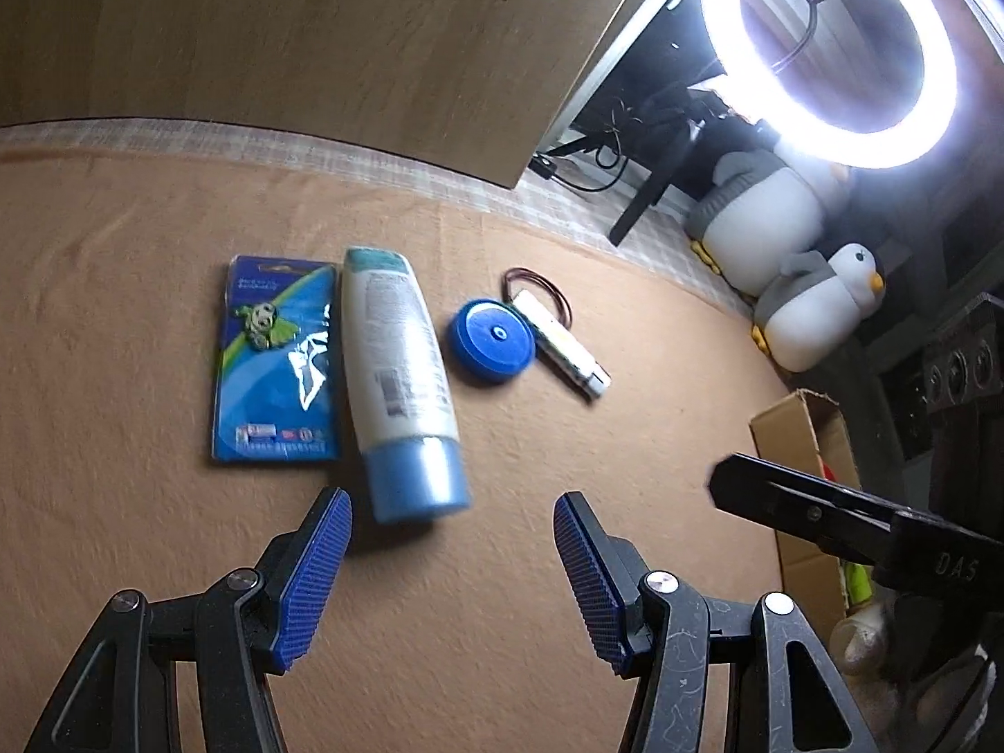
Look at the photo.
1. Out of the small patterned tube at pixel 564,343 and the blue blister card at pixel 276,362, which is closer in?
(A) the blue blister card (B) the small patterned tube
(A)
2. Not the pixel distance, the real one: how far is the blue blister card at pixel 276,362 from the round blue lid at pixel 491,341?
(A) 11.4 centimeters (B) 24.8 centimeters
(A)
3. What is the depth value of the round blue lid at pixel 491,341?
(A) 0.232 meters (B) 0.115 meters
(A)
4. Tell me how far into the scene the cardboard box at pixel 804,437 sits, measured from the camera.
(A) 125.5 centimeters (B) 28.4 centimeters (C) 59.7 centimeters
(B)
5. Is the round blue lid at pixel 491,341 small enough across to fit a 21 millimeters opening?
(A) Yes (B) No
(B)
